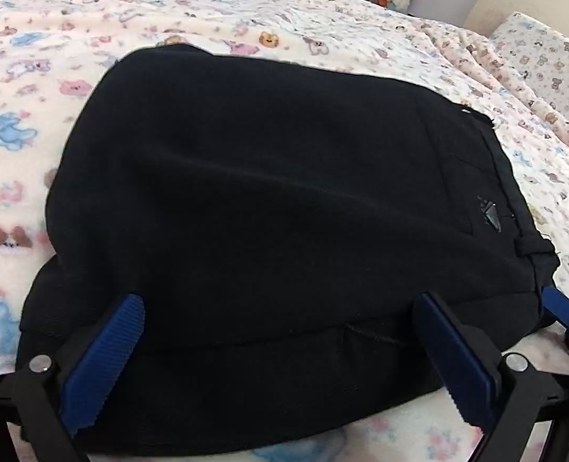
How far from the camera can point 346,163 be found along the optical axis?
0.16 metres

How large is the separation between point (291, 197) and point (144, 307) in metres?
0.07

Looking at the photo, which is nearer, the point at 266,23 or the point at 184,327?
the point at 184,327

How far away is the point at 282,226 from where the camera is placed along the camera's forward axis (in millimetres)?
122

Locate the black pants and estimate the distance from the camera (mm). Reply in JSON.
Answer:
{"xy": [281, 241], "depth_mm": 120}

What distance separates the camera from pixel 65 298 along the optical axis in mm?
91

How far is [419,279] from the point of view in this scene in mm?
129

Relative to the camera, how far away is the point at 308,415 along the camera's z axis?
3.83 inches

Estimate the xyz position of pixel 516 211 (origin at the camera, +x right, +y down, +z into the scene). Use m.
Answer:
(0.171, -0.011, 0.195)

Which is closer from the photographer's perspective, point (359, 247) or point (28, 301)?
point (28, 301)

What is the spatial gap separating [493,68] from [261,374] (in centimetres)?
109.0

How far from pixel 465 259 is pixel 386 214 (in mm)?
51

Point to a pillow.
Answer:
(566,76)

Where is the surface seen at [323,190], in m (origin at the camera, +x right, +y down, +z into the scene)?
(0.016, -0.016, 0.132)

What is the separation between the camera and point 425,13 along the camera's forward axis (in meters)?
1.44

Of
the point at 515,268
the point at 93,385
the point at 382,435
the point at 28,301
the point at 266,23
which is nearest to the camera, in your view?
the point at 93,385

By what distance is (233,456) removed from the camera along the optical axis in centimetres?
9.2

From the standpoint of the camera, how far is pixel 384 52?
1.734 feet
